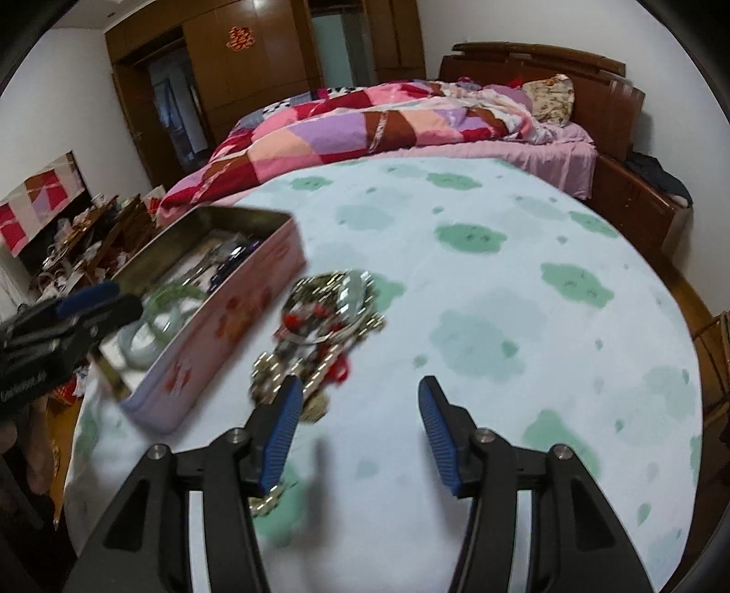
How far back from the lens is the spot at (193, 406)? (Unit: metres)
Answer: Approx. 0.163 m
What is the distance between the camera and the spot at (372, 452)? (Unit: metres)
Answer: Approx. 0.133 m
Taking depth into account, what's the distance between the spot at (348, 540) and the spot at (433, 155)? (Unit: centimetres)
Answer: Approx. 99.6 cm
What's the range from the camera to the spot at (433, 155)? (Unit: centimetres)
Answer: Approx. 81.8 cm
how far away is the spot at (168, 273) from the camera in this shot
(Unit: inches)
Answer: Approx. 10.3 in
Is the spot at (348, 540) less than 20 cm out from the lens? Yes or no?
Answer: Yes
